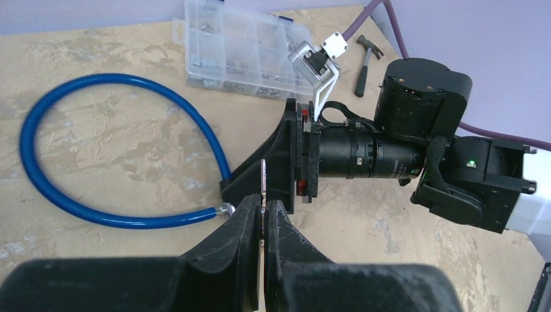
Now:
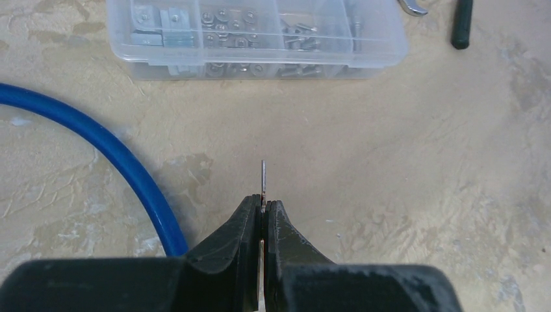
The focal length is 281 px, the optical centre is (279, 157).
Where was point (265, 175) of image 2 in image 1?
[247, 139]
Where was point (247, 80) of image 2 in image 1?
[241, 95]
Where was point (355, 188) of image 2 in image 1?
hidden
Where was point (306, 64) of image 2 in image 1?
[272, 89]
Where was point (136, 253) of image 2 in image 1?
[182, 163]
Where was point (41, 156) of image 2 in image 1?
[142, 112]
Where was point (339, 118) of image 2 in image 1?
hidden
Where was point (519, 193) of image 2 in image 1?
hidden
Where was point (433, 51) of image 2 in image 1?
[343, 96]
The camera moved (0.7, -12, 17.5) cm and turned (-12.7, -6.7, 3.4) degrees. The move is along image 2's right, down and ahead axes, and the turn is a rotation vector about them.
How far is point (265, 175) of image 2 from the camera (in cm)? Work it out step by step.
In image 1: (247, 139)
Lens distortion: small
Corrected for the turn = (247, 139) rotated by (12.7, 6.7, -3.4) degrees = (277, 76)
Disparity in y = 76 − 175 = -99 px
Pixels from centre = 76 − 157 = -81 px
Depth = (focal length × move down − pixels from centre × move ahead) / disparity = (281 × (-12) − (-81) × 17.5) / (-99) = (-3372 − (-1417.5)) / (-99) = -1954.5 / (-99) = 19.7 cm
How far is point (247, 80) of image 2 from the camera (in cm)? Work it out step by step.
In image 1: (241, 95)
Lens distortion: small
Corrected for the turn = (241, 95) rotated by (12.7, 6.7, -3.4) degrees = (267, 28)
Disparity in y = 28 − 80 = -52 px
Pixels from centre = 28 − 157 = -129 px
Depth = (focal length × move down − pixels from centre × move ahead) / disparity = (281 × (-12) − (-129) × 17.5) / (-52) = (-3372 − (-2257.5)) / (-52) = -1114.5 / (-52) = 21.4 cm
